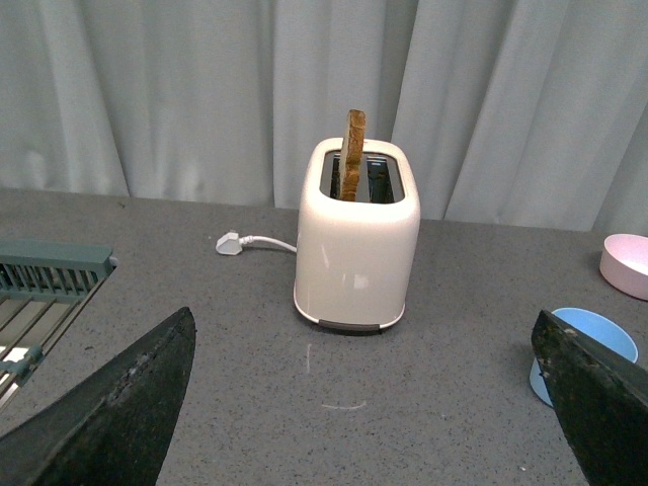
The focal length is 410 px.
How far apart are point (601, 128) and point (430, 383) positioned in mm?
495

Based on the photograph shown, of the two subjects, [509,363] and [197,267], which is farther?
[197,267]

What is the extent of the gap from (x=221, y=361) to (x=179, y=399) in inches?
14.55

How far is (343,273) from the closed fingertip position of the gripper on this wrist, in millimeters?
330

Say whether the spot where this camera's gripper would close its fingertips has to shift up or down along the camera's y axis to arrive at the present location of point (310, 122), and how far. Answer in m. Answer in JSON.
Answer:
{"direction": "up", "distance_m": 0.216}

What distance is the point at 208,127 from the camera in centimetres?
65.8

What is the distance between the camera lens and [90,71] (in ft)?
2.025

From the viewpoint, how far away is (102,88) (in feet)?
2.095

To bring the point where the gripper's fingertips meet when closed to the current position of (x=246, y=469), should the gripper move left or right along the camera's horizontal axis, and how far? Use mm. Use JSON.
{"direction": "left", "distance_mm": 77}

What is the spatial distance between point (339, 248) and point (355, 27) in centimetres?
33.4

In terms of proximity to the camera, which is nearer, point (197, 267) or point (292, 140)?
point (197, 267)

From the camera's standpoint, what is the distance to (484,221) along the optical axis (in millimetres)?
722

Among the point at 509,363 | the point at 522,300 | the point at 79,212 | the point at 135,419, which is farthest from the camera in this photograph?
the point at 79,212

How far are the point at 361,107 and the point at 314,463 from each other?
48.3 centimetres

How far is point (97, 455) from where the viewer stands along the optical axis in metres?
0.064

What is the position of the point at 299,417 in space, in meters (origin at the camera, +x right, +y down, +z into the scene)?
(-0.024, 0.164, 0.391)

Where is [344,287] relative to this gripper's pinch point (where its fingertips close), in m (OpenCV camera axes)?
(0.013, 0.023, 0.338)

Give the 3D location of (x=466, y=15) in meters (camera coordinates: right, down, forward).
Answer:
(0.196, -0.321, 0.551)

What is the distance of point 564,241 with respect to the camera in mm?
693

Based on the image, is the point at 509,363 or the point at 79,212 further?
the point at 79,212

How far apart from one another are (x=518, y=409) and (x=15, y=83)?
0.855 metres

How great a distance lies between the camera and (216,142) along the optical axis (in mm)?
672

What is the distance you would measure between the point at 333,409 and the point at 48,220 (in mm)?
577

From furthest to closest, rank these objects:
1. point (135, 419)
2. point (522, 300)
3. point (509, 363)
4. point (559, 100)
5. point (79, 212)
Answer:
point (79, 212), point (559, 100), point (522, 300), point (509, 363), point (135, 419)

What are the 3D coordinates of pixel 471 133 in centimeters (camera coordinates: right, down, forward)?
(23.6, -18.5, 64.3)

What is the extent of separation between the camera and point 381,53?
0.571 m

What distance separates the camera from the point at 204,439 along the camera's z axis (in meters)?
0.367
